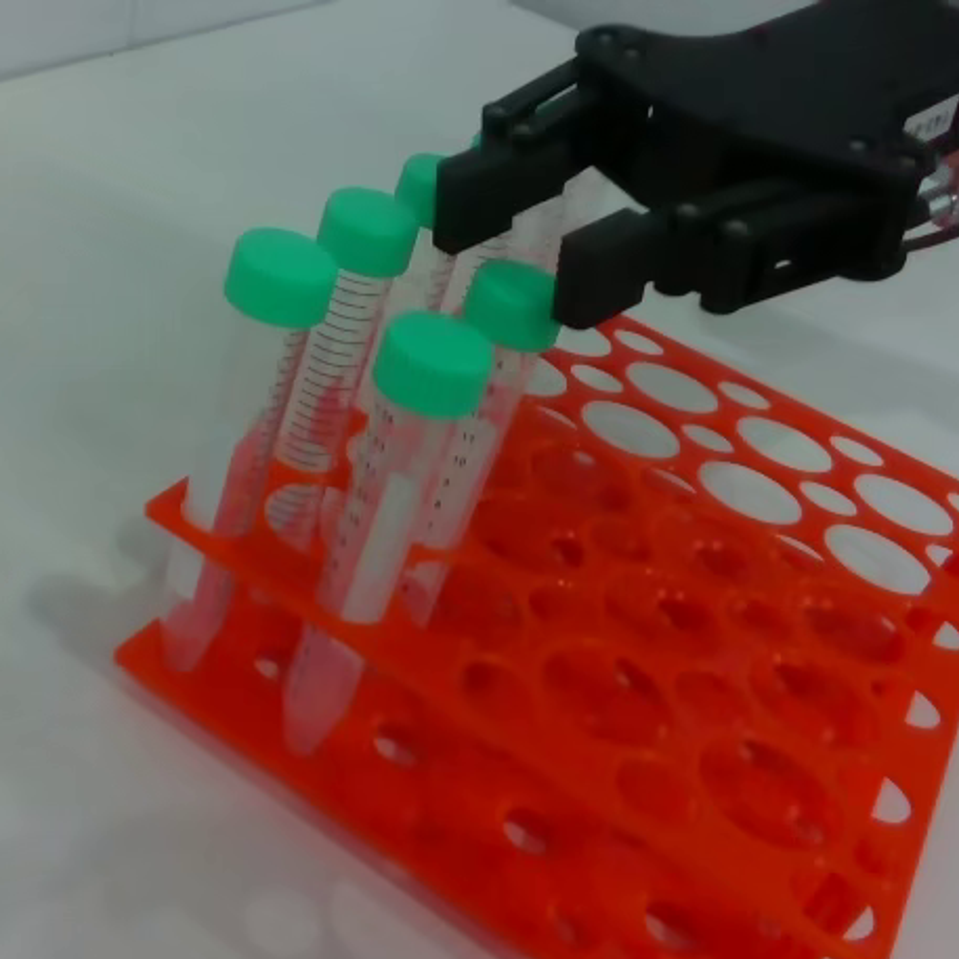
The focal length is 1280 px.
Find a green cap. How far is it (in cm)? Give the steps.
Location: (433, 366)
Opposite edges: (380, 347), (485, 382)
Size in the image = √((485 - 380)² + (382 - 347)²) = 111 px
Real size ≈ 2.0 cm
Depth = focal length × real size / size in the image = 1280 × 2.0 / 111 = 23.1 cm
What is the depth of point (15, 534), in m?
0.339
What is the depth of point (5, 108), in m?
0.548
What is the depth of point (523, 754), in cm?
24.7
